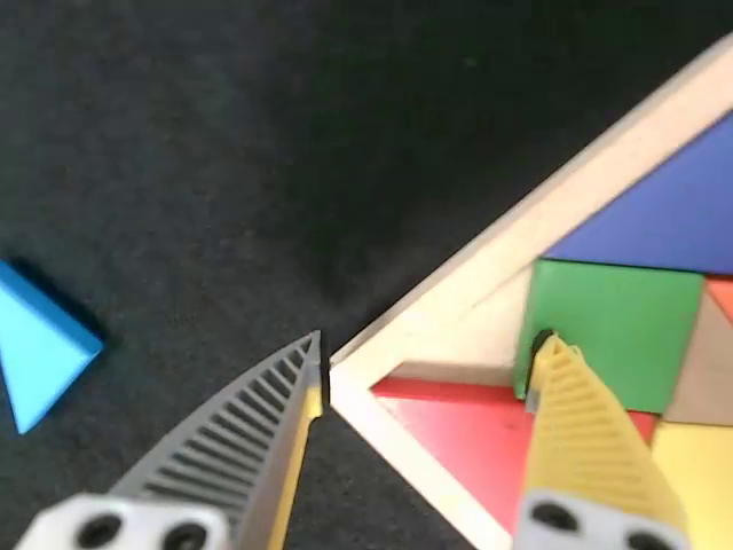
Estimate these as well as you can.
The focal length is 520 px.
1. How far into the scene is the green square seen at (619, 325), counting from the camera?
About 5.2 inches.
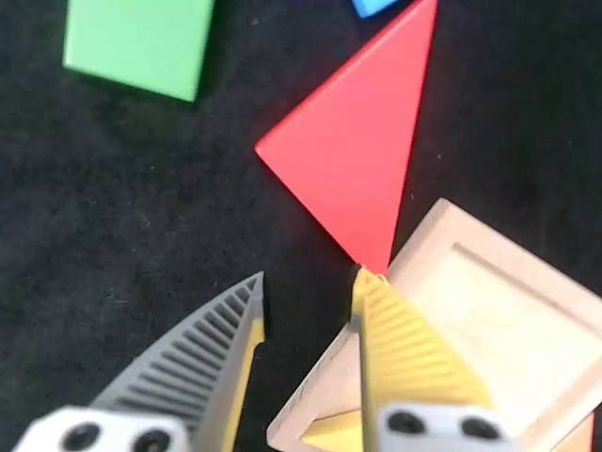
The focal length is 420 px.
2. How far into the scene is the spot at pixel (83, 380), counting from the camera?
About 6.7 inches.
